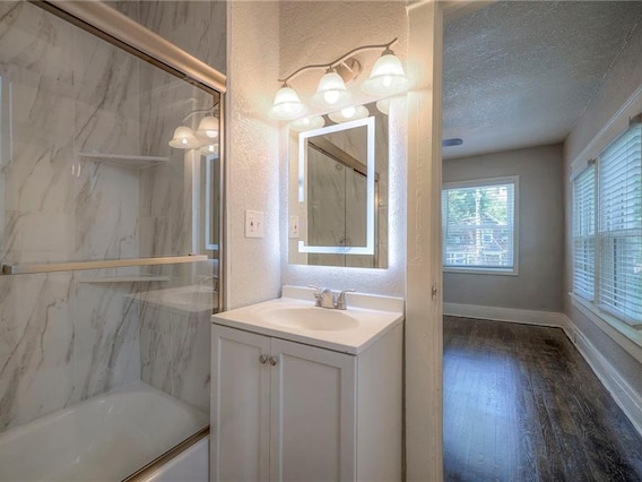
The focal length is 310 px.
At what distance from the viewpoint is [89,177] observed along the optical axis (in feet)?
5.08

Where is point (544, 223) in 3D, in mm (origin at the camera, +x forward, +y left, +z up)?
(4230, -2885, 227)

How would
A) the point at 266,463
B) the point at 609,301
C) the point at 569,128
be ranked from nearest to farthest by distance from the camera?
the point at 266,463
the point at 609,301
the point at 569,128

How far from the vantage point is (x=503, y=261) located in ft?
14.7

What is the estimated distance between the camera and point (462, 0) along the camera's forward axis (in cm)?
125

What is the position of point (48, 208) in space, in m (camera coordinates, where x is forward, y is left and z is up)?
(1.39, 1.26, 0.15)

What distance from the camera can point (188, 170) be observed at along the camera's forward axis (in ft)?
5.10

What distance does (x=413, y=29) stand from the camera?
128cm

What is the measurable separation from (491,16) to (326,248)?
1.70 m

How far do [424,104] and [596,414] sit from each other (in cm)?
230

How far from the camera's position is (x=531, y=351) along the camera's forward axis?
323 centimetres

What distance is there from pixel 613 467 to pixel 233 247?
2155mm

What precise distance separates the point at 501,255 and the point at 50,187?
4897mm

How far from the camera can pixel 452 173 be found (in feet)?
15.5

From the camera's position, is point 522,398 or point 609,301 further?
point 609,301

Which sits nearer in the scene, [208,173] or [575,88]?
[208,173]

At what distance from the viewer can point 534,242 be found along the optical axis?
14.1ft

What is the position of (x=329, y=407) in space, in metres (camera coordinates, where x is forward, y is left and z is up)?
(0.98, -0.02, -0.52)

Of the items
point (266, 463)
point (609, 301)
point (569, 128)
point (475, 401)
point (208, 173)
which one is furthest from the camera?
point (569, 128)

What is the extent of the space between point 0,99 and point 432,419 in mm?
2124

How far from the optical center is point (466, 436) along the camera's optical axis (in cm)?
181

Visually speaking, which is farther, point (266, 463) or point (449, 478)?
point (449, 478)

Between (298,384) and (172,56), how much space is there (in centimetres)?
133
